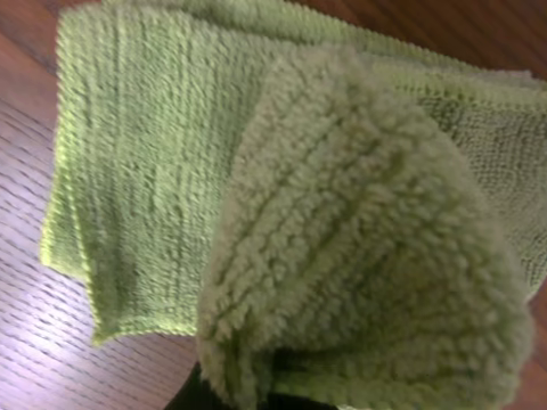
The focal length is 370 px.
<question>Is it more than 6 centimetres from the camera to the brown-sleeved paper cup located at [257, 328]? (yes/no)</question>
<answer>There isn't a brown-sleeved paper cup in this view.</answer>
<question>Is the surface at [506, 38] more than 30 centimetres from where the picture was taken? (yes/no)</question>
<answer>No.</answer>
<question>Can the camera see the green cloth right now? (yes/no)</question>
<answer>Yes.</answer>
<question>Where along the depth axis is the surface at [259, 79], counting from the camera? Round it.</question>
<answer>The depth is 11 centimetres.</answer>
